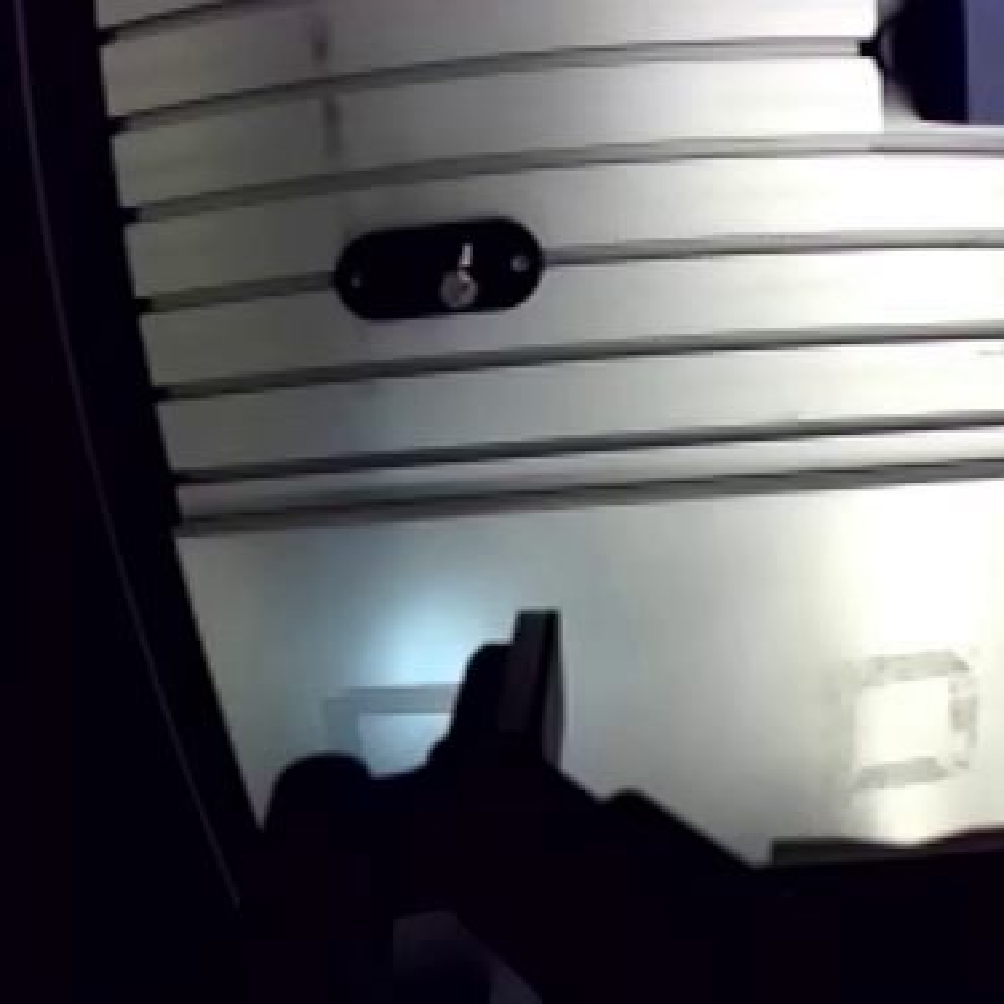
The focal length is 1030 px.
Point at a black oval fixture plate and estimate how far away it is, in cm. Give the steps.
Position in the image: (455, 265)
Opposite edges: (334, 278), (544, 260)
Span in the image = √((544 − 334)² + (278 − 260)²) = 211 px
True span ≈ 10.6 cm
Distance from the camera = focal length × true span / span in the image = 1030 × 10.6 / 211 = 51.7 cm
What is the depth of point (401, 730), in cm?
59.1
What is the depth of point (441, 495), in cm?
54.7
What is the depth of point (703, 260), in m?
0.504
